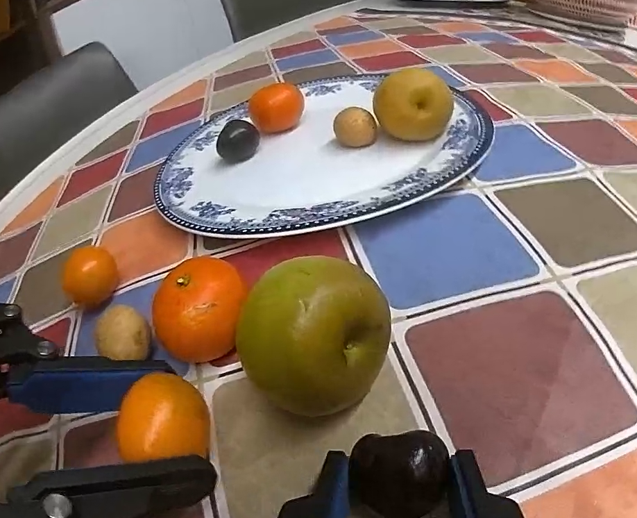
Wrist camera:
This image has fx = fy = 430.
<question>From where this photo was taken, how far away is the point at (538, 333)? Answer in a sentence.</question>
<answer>The scene depth at the point at (538, 333) is 0.143 m.</answer>
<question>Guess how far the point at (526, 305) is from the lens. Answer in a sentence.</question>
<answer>Relative to the camera, the point at (526, 305) sits at a depth of 0.154 m.</answer>
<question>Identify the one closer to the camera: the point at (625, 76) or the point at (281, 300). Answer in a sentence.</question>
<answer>Depth-wise, of the point at (625, 76) and the point at (281, 300), the nearer is the point at (281, 300).</answer>
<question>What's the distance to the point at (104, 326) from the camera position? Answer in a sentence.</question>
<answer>The depth of the point at (104, 326) is 0.162 m.</answer>
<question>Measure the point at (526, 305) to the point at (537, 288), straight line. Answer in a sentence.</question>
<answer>The point at (526, 305) and the point at (537, 288) sit about 0.012 m from each other.</answer>
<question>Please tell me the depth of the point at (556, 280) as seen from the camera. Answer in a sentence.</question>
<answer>The z-distance from the camera to the point at (556, 280) is 0.160 m.</answer>
